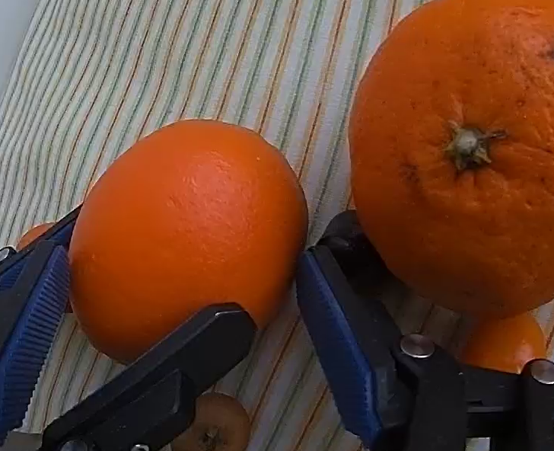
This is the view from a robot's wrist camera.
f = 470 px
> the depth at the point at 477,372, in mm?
82 millimetres.
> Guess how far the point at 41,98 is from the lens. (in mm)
199 millimetres.
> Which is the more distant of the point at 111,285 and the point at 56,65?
The point at 56,65.
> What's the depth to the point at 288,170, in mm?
126 millimetres.
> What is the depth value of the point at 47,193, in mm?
187 millimetres.
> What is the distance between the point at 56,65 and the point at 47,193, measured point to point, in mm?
65 millimetres.
